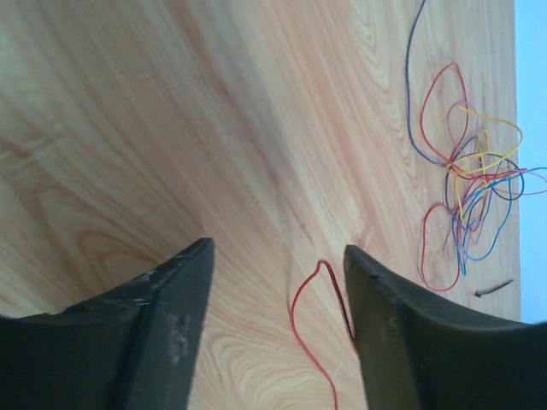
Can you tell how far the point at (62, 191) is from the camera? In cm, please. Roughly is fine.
~12 centimeters.

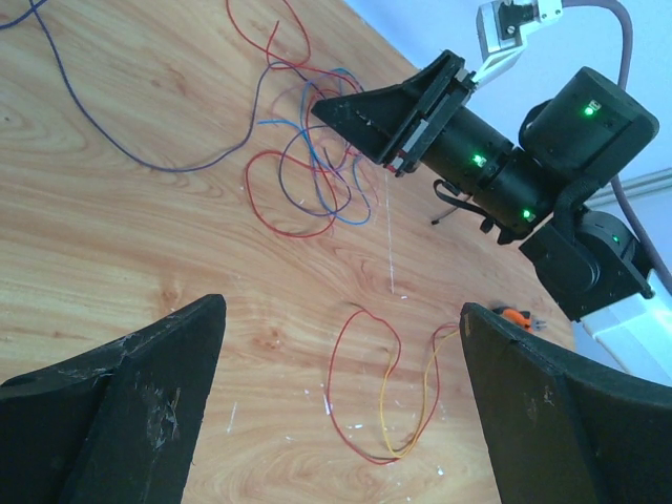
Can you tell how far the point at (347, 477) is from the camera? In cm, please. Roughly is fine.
~36 centimeters.

